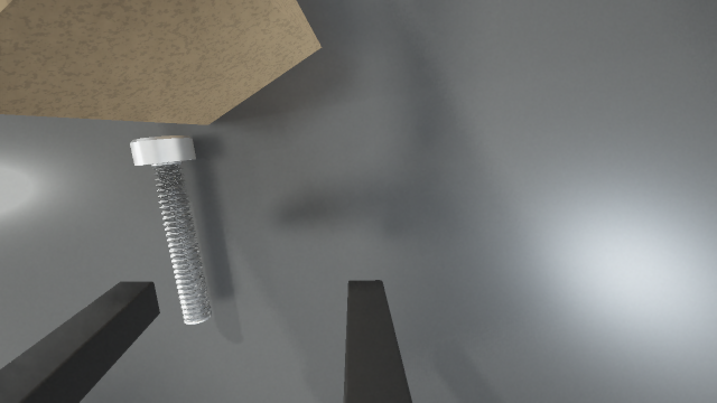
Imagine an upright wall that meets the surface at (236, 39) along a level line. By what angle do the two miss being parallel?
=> Around 0°.
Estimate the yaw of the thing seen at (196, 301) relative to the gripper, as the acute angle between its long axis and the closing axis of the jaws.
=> Around 84°.
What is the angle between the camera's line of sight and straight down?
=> Around 15°.
